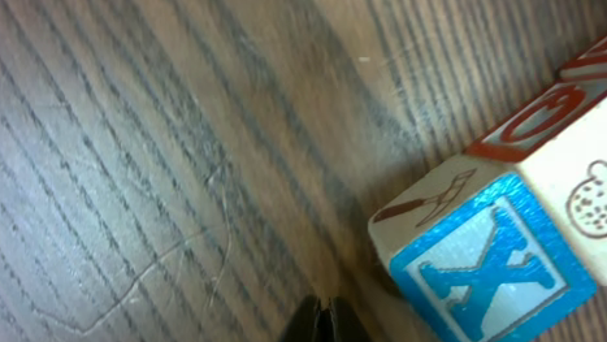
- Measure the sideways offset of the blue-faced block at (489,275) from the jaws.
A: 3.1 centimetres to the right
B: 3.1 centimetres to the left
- A
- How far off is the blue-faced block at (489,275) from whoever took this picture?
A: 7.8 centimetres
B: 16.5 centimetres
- A
